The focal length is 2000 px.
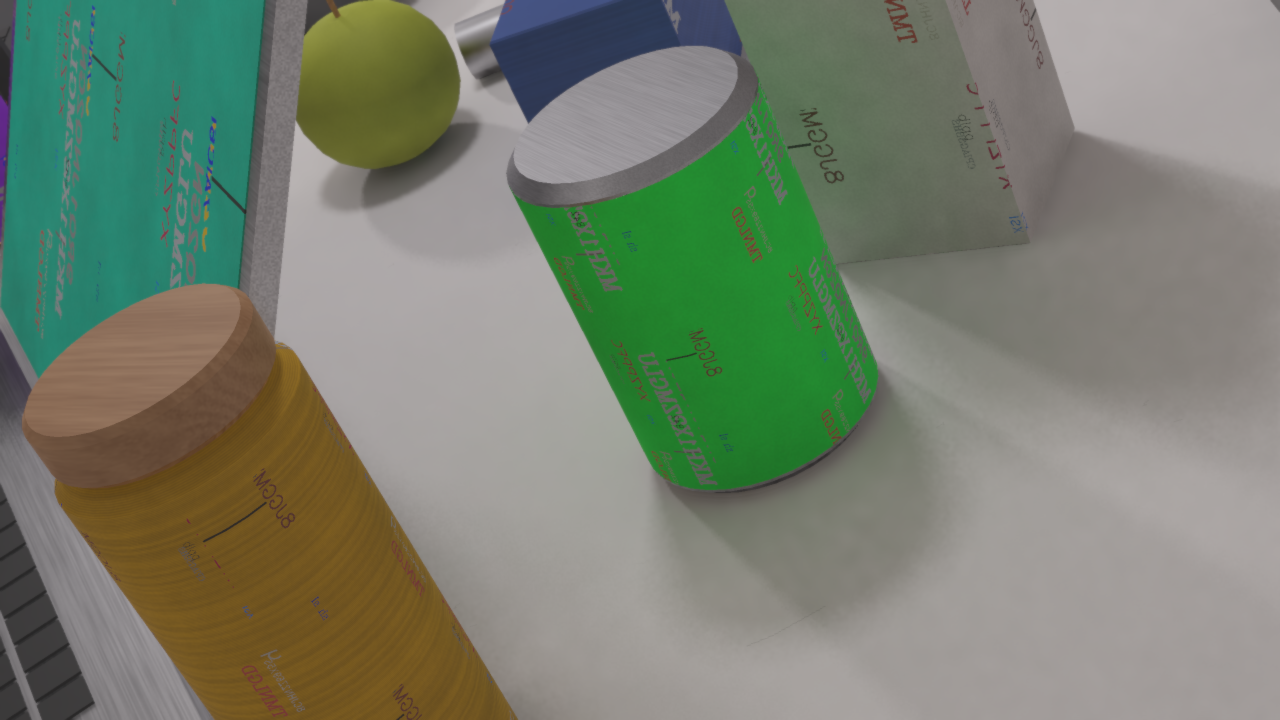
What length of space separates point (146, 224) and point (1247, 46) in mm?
361

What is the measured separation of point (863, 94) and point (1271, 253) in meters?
0.13

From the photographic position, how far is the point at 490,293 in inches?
28.76

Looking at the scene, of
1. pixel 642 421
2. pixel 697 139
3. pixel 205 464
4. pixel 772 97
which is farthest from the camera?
pixel 772 97

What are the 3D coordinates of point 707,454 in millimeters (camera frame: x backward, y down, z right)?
(-563, 27, 19)

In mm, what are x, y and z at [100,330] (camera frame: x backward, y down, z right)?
(-465, -7, -126)

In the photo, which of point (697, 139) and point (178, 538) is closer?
point (178, 538)

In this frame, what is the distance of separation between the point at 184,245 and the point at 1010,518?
0.811ft

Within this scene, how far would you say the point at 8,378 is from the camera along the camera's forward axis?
80.8cm

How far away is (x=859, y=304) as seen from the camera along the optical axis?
62.8 cm

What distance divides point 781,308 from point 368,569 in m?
0.14

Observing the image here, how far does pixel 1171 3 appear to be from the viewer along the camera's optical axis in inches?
27.67

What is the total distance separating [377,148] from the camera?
0.83 meters

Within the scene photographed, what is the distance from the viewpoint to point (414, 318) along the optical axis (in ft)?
2.42

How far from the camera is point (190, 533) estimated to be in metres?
0.43

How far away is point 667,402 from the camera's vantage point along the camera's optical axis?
1.822ft

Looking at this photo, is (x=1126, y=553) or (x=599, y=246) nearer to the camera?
(x=1126, y=553)
